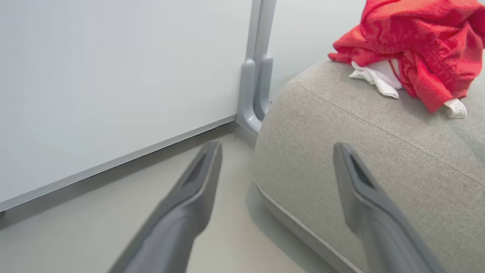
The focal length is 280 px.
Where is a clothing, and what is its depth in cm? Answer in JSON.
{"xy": [417, 36], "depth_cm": 34.7}
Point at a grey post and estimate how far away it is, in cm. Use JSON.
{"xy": [261, 53], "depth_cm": 73.1}
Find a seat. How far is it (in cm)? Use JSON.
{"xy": [474, 213], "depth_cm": 30.5}
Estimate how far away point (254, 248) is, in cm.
55.1
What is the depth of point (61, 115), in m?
0.453
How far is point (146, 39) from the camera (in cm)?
49.3
